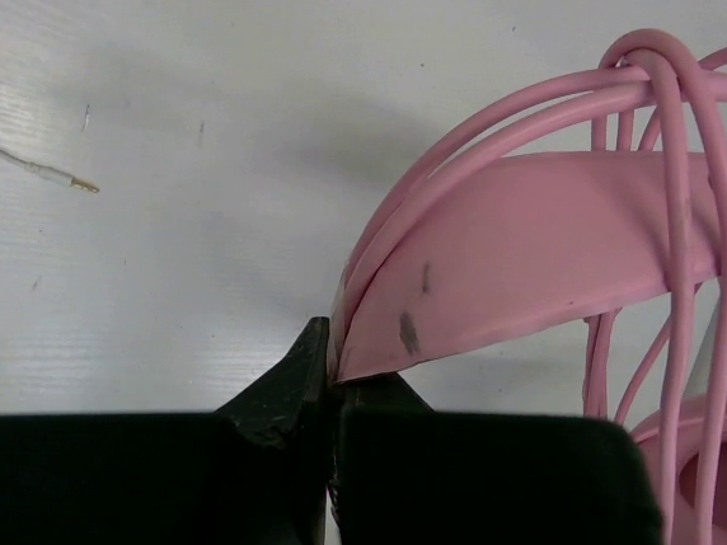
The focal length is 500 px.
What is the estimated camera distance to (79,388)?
320 millimetres

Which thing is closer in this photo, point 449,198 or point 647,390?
point 449,198

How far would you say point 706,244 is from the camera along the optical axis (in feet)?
0.30

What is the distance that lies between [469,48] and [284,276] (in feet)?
0.76

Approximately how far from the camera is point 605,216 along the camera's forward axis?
0.317ft

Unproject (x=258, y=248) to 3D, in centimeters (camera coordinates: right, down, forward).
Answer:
(-7.4, -1.7, 35.4)

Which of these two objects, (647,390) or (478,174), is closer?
(478,174)

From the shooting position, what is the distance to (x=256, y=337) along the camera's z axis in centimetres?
37.1

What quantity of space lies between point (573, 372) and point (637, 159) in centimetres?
52.9

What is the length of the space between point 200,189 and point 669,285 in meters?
0.29

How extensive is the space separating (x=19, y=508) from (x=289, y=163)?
33.2cm

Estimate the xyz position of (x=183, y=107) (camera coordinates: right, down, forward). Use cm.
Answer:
(-11.1, -10.2, 30.7)

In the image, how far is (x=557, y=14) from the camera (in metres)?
0.43

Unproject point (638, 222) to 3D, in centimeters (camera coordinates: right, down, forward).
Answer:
(5.3, -1.0, 9.6)

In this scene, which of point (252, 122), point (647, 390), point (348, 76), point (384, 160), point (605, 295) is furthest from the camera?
point (647, 390)

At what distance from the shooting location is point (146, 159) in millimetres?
304

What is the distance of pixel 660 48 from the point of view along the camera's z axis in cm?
9.7

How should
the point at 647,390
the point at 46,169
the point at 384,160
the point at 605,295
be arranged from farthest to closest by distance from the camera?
the point at 647,390
the point at 384,160
the point at 46,169
the point at 605,295

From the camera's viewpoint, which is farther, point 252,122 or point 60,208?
point 252,122

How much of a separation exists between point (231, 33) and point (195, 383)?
0.24 metres

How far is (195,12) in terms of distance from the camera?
0.30 metres

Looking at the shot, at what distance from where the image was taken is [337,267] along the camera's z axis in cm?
38.9

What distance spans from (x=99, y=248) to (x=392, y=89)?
0.23 meters
